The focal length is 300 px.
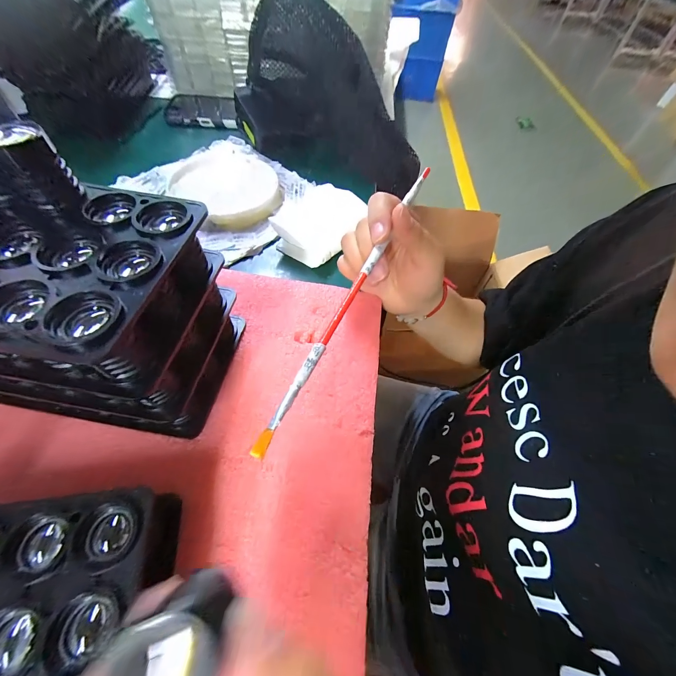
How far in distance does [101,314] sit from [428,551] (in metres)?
0.321

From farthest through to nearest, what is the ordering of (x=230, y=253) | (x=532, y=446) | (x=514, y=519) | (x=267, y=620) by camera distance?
(x=230, y=253) → (x=532, y=446) → (x=514, y=519) → (x=267, y=620)

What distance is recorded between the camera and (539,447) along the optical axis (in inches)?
8.78

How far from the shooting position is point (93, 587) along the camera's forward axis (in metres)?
0.124

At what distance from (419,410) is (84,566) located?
450mm

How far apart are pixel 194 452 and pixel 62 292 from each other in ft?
0.383

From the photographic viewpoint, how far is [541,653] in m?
0.171

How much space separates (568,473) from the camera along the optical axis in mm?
198

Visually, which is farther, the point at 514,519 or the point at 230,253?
the point at 230,253

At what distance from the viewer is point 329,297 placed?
26.4 cm

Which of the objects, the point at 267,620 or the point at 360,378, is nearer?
the point at 267,620

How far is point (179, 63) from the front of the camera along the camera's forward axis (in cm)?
44.7

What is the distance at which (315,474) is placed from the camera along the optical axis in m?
0.187

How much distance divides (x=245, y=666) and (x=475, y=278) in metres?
1.127

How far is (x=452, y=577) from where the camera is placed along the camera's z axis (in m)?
0.249

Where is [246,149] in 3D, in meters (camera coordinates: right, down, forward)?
(-0.126, -0.258, 0.407)

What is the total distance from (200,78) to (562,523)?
2.248 feet

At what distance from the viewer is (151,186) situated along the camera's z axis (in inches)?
13.56

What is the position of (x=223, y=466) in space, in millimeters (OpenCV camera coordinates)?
(-72, 81, 186)

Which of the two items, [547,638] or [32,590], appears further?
[547,638]

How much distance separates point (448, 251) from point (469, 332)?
72.8cm

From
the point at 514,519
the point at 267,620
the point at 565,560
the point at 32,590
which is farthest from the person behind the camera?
the point at 514,519

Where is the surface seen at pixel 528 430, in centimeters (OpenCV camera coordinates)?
(15.1, 7.4, 23.6)
